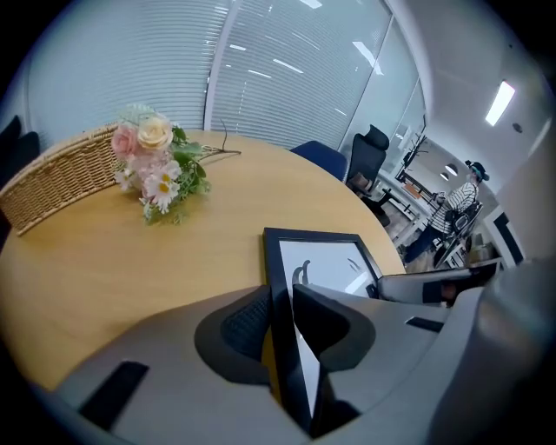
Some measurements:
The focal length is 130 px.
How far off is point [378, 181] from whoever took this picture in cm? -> 125.2cm.
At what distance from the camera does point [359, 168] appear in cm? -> Roughly 107.7cm.
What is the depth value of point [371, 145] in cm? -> Close to 99.9cm.
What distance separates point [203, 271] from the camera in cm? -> 10.6cm, roughly.
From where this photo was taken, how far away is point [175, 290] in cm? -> I'd estimate 8.6cm.
